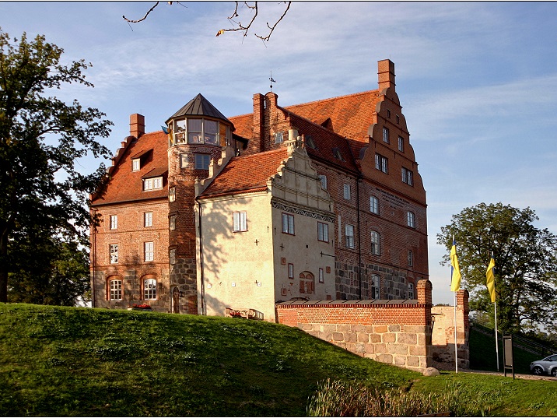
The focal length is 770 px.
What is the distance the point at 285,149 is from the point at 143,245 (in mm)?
15520

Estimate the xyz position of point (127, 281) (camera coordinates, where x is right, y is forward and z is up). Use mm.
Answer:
(-9924, 50751, -4770)

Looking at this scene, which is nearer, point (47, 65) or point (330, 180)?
point (47, 65)

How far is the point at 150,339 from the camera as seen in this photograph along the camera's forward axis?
2630 centimetres

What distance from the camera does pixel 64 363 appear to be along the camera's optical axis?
22316mm

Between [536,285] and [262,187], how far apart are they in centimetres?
2145

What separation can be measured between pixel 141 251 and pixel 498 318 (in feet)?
76.7

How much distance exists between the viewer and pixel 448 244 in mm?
53201

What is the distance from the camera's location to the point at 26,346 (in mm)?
22945

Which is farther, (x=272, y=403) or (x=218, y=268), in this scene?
(x=218, y=268)

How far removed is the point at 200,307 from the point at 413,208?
68.7 feet

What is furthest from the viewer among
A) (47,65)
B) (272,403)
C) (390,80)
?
(390,80)

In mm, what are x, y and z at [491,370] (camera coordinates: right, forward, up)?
(10252, 36817, -7796)

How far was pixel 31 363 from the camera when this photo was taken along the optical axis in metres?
21.8

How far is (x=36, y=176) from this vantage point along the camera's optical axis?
3253 cm

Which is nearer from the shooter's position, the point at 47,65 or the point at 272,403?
the point at 272,403

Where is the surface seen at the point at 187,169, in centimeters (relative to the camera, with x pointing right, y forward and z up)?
(-502, 4224, 218)

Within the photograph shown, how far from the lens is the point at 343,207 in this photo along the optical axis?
1734 inches

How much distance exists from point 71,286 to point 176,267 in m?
20.0

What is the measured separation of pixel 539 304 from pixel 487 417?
25666mm

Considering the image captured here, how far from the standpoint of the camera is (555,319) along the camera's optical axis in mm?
46841

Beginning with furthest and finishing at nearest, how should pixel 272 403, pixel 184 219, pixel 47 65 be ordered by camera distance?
pixel 184 219
pixel 47 65
pixel 272 403

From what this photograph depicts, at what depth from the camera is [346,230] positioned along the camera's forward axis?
43821mm
